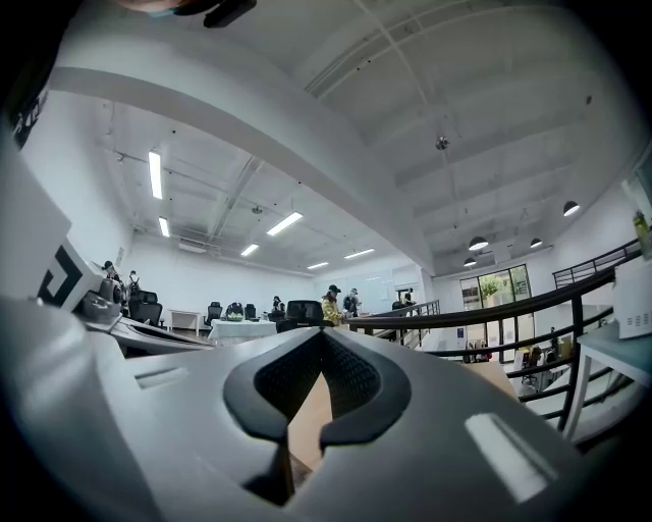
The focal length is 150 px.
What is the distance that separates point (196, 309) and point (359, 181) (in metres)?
6.164

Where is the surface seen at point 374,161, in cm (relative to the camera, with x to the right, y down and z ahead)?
(89.0, -171.7, 249.2)

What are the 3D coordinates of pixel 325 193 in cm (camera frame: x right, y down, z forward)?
(-0.1, -61.5, 145.5)

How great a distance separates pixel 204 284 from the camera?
182.72 inches

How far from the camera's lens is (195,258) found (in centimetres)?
461.0

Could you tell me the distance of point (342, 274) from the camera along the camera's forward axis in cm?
621.2

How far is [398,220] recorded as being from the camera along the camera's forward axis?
2.703 metres

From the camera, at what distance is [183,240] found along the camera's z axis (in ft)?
13.865

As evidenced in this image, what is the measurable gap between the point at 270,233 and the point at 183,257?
3.784 metres

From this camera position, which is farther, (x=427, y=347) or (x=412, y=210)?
(x=412, y=210)

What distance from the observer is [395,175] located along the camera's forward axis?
3.068 m

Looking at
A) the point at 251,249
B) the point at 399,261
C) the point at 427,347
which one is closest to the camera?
the point at 427,347

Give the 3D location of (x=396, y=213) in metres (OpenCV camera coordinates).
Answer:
(1.342, -0.793, 2.703)

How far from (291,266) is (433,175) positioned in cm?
575.4

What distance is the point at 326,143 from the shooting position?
140.8 centimetres

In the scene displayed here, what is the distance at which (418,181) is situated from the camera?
3.147 metres

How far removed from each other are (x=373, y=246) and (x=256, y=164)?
4.844 m

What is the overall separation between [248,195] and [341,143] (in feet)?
8.942

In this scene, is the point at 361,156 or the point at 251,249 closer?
the point at 361,156

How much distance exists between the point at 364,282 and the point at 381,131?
4890mm

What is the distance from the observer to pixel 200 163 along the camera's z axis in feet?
6.862

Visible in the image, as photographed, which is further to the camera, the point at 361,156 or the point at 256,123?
the point at 361,156

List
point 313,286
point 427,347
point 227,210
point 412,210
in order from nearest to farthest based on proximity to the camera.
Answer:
point 427,347
point 227,210
point 412,210
point 313,286
